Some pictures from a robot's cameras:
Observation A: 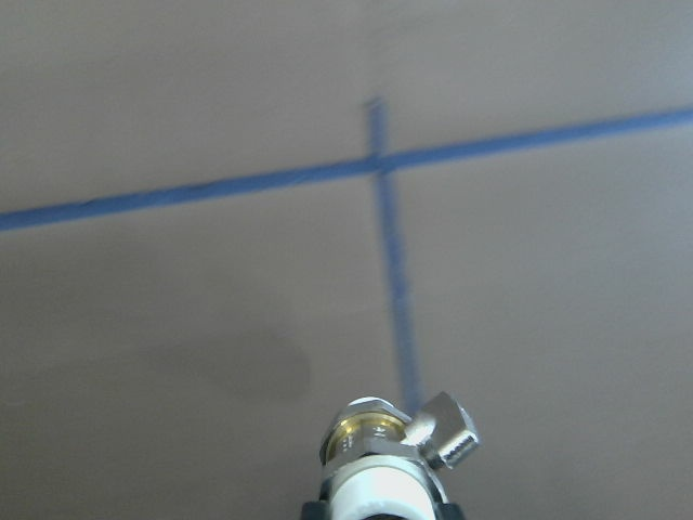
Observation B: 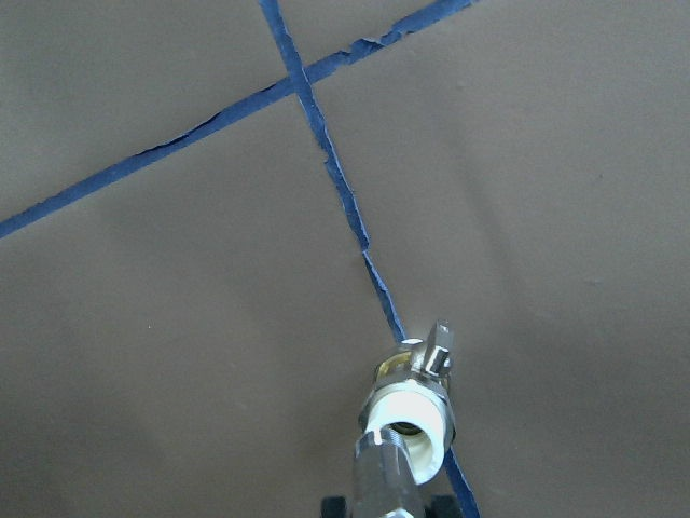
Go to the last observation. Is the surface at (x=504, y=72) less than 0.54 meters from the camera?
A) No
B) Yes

B)

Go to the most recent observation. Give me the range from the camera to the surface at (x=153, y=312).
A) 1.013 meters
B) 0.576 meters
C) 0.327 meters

C)

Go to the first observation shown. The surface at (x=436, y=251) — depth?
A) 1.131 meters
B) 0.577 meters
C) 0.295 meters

C)

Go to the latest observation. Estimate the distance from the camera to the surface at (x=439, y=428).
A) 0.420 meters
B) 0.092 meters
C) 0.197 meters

C)

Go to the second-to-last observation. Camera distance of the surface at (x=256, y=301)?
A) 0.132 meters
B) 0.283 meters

B)

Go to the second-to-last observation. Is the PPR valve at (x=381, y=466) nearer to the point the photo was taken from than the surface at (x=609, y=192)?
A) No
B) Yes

B)

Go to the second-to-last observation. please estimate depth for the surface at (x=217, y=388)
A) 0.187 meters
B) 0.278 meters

B)

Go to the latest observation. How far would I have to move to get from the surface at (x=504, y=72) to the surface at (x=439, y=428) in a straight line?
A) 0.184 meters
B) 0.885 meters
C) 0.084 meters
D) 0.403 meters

A)

